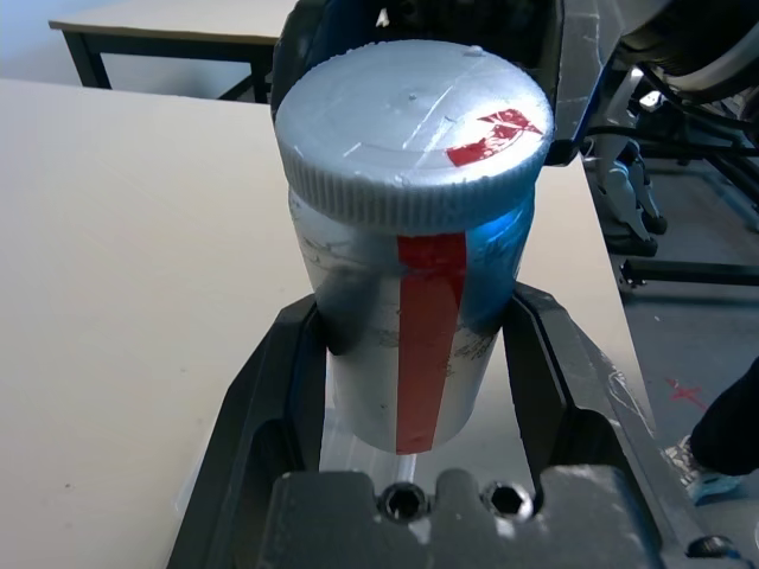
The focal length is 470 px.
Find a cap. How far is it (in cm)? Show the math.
Position in the image: (415, 136)
Edges: (278, 138), (550, 138)
Span in pixels = 550 − 278 = 272 px
Physical span ≈ 4.7 cm
Distance from the camera = focal length × physical span / span in pixels = 470 × 4.7 / 272 = 8.1 cm
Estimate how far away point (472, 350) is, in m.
0.109
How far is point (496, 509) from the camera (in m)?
0.063
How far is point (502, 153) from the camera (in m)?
0.078
